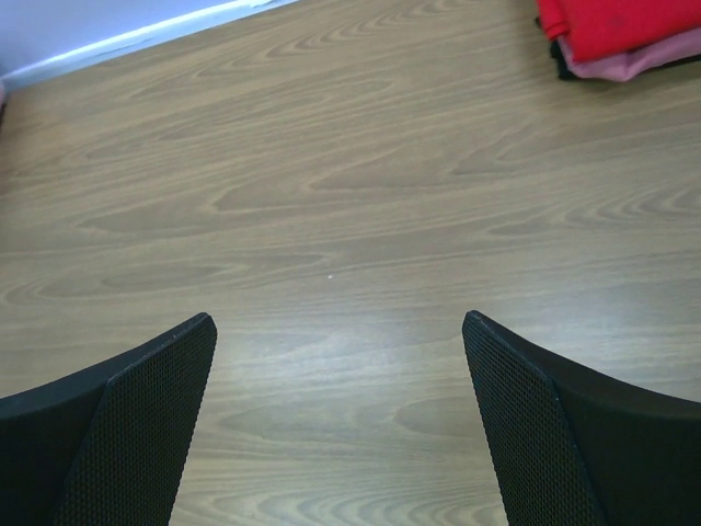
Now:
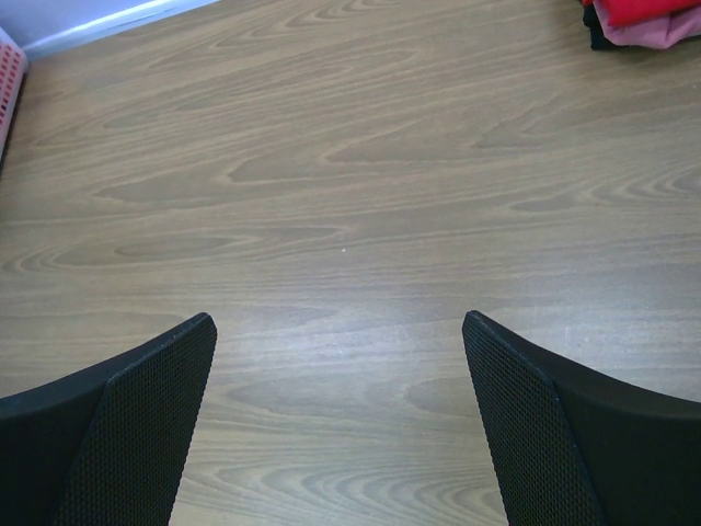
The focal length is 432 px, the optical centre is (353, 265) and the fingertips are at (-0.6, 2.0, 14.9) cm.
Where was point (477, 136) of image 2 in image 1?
[454, 163]
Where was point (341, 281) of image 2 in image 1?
[328, 307]
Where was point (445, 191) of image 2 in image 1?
[426, 216]
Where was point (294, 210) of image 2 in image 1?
[280, 238]
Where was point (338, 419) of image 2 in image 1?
[331, 443]
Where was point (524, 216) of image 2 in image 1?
[502, 240]
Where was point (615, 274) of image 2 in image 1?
[589, 294]
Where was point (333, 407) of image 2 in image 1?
[325, 431]
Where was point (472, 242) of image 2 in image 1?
[454, 266]
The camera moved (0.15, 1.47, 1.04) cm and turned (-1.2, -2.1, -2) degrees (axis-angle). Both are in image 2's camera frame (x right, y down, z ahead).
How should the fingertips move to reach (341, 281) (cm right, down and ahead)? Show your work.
In image 1: (328, 307)
Lens distortion: small, but the shift is too small to rely on once the turn is undone
Depth by eye ≈ 36.8 cm
Right of the camera = (x - centre x) * depth / focal length = (341 - 353) * 36.8 / 432 = -1.0 cm
Down from the camera = (y - centre y) * depth / focal length = (281 - 265) * 36.8 / 432 = 1.4 cm
Offset = (right, down, depth) - fingertips = (-1.0, 1.4, 36.8) - (-0.6, 2.0, 14.9) = (-0.4, -0.6, 21.9) cm
Would the fingertips close on that exact spot? no
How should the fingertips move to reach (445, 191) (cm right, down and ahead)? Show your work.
In image 1: (426, 216)
Lens distortion: small, but the shift is too small to rely on once the turn is undone
Depth by eye ≈ 35.6 cm
Right of the camera = (x - centre x) * depth / focal length = (445 - 353) * 35.6 / 432 = 7.6 cm
Down from the camera = (y - centre y) * depth / focal length = (191 - 265) * 35.6 / 432 = -6.1 cm
Offset = (right, down, depth) - fingertips = (7.6, -6.1, 35.6) - (-0.6, 2.0, 14.9) = (8.2, -8.1, 20.7) cm
Would the fingertips close on that exact spot? no
